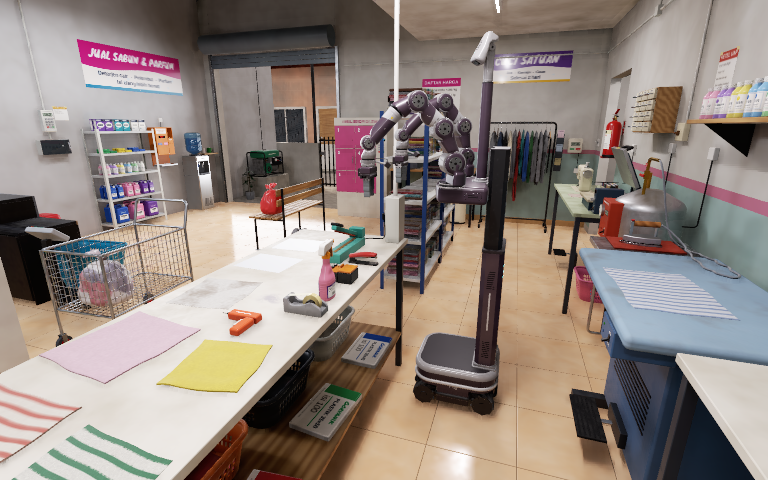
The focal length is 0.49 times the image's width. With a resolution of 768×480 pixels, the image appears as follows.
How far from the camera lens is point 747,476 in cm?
137.6

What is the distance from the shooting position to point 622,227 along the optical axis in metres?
2.472

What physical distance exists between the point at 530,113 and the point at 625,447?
5045 millimetres

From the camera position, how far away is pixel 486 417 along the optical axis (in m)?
2.074

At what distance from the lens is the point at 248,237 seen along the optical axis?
213.84 inches

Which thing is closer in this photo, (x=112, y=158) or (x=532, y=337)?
(x=532, y=337)

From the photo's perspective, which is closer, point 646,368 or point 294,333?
point 294,333

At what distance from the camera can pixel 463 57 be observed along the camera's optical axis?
586.9 cm

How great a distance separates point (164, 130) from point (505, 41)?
5.522 metres

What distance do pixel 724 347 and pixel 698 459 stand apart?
0.547 meters

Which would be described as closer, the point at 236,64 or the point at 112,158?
the point at 112,158

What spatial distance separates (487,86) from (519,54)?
455.0 centimetres

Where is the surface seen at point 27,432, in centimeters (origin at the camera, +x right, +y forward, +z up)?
(-76.4, 83.6, -41.2)

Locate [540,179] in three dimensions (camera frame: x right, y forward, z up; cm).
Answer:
(220.8, 550.5, 85.4)

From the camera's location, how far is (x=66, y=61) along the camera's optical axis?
16.704ft

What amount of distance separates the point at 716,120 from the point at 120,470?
2.431 metres

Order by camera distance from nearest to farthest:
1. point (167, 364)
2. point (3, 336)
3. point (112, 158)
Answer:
point (167, 364), point (3, 336), point (112, 158)

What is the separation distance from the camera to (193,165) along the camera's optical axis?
6915mm

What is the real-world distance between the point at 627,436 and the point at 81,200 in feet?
21.653

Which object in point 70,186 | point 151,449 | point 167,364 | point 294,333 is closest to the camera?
point 151,449

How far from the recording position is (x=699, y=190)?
2386 millimetres

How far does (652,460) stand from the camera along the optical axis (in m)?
1.468

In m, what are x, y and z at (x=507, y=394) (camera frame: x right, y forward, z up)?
(0.713, 2.252, -0.892)
